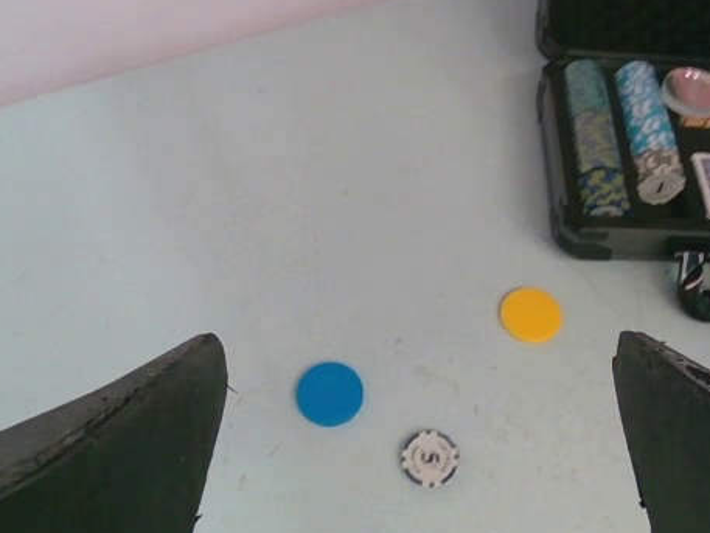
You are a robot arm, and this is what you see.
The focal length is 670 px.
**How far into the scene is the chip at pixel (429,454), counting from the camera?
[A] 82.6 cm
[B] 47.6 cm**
[B]

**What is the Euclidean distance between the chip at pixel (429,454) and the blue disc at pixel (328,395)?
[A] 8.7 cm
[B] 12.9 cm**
[A]

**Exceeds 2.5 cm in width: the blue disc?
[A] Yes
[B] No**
[A]

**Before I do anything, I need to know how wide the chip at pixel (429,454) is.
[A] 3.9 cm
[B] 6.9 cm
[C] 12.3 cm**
[A]

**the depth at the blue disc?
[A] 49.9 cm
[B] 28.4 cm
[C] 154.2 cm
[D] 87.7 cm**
[A]

